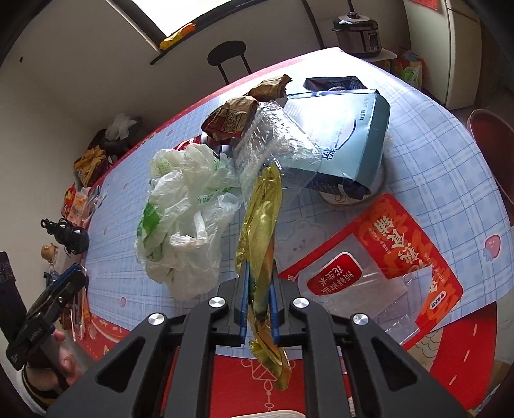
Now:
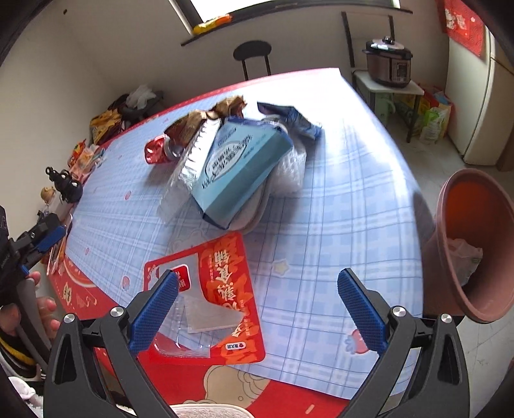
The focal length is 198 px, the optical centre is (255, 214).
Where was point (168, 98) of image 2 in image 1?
[148, 123]
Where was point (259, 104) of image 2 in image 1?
[308, 80]
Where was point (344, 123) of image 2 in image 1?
[386, 89]
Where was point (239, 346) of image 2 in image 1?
[441, 297]
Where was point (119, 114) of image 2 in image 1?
[103, 150]
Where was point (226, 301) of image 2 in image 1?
[412, 264]
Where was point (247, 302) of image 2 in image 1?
[431, 253]
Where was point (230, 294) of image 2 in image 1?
[413, 254]
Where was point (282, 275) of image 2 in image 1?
hidden
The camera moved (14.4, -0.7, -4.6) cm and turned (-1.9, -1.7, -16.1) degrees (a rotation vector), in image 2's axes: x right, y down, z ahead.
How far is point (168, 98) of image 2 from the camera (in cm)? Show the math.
Same point in image 1: (148, 123)
Lens distortion: too large to triangulate
Depth ≈ 128.2 cm
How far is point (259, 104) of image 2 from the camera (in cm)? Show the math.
Same point in image 1: (308, 80)
Lens distortion: too large to triangulate
Depth ≈ 29.3 cm
